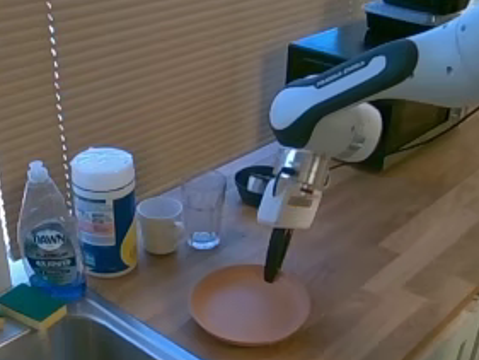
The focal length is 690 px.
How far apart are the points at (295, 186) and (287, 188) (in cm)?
3.7
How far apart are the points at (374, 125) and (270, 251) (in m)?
0.271
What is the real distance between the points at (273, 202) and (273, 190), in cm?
1.9
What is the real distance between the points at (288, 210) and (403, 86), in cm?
30.1
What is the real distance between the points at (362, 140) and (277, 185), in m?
0.143
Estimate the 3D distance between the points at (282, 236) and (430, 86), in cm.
37.1
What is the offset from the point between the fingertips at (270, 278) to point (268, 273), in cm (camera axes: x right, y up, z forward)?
-0.4, 0.9, -0.8
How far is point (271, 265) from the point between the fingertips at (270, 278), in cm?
2.8
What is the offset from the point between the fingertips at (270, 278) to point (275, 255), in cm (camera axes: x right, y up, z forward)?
0.5, 4.2, -2.1
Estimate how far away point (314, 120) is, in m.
0.963
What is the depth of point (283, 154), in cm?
112.2
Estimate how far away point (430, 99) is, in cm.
87.3
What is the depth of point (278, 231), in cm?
114.2
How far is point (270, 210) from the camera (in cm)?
107.0
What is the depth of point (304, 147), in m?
1.015
